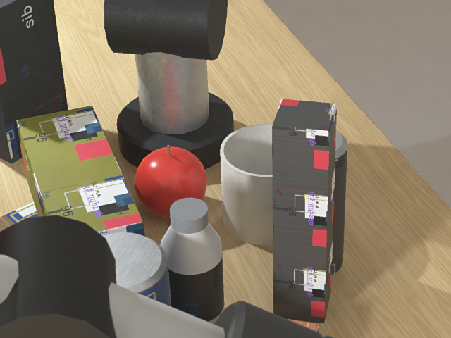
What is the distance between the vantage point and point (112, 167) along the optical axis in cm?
100.9

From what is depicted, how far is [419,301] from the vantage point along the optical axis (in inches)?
37.41

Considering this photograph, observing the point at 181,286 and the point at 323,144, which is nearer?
the point at 323,144

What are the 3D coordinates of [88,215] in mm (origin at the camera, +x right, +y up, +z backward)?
(-118, -40, -953)

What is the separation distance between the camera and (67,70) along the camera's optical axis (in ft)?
4.230

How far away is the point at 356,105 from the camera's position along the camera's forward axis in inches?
47.54

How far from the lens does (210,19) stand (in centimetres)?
102.8

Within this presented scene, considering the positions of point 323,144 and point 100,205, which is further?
point 100,205

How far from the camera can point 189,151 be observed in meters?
1.094

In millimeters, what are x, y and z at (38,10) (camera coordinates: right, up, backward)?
(-184, 156, -1092)

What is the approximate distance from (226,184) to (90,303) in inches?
22.72

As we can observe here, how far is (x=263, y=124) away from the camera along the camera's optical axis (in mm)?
1041

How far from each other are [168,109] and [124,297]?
0.650 meters

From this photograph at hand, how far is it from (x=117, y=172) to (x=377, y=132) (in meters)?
0.306

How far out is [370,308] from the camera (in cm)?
94.5

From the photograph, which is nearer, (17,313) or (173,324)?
(17,313)

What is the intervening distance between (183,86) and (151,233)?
14.9cm
